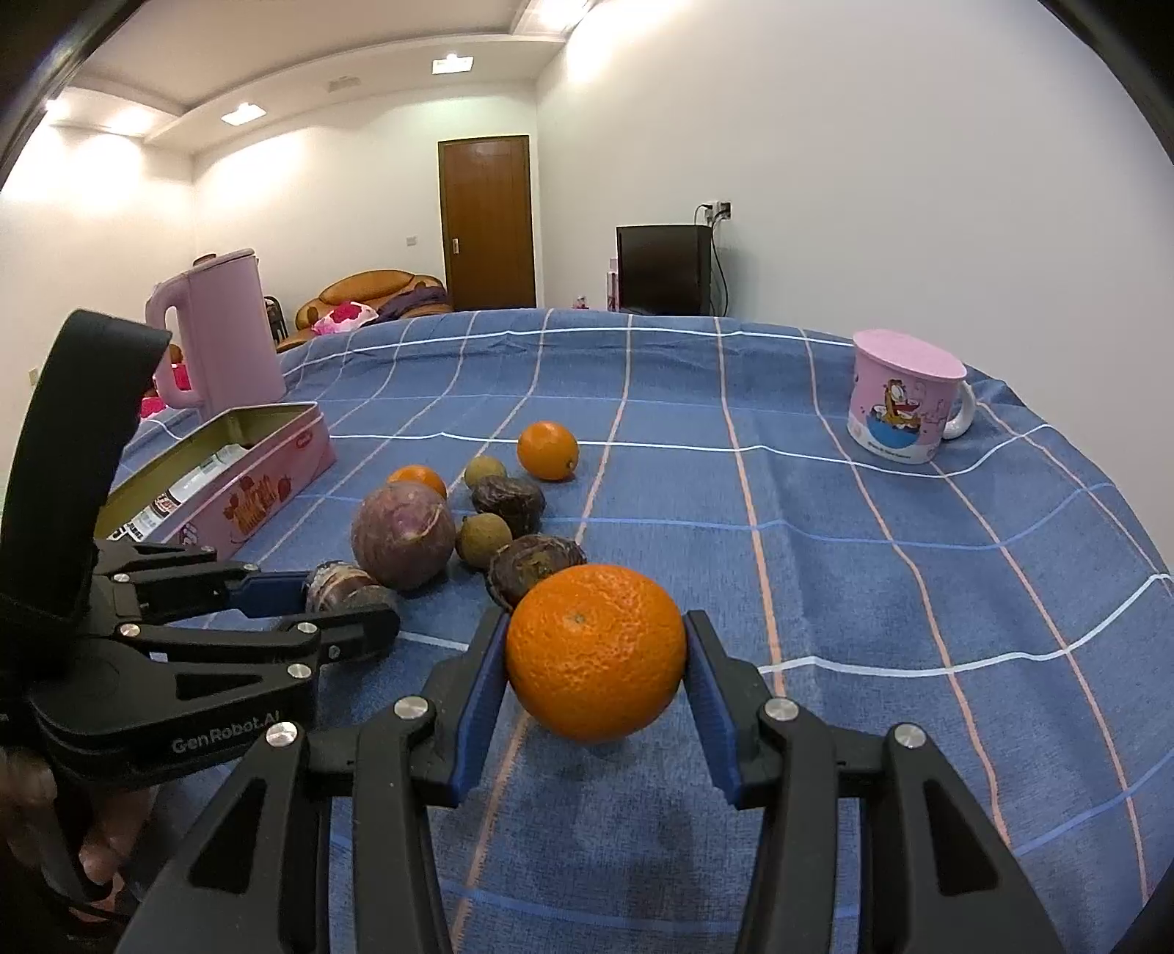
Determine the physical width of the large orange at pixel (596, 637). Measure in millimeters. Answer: 43
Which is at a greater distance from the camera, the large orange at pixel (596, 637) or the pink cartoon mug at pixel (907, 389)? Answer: pink cartoon mug
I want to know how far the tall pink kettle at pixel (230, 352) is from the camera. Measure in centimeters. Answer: 39.7
